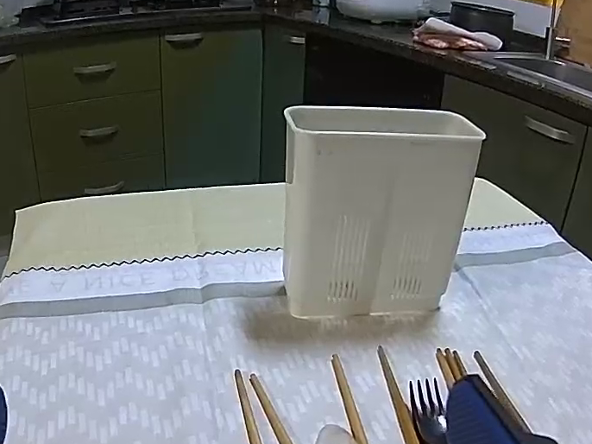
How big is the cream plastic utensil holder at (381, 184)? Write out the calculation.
True span ≈ 16.5 cm
Opposite edges: (383, 312), (385, 108)
Span in pixels = √((385 − 383)² + (312 − 108)²) = 204 px
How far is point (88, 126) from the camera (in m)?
1.772
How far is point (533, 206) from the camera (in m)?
0.996
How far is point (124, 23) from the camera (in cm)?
165.3
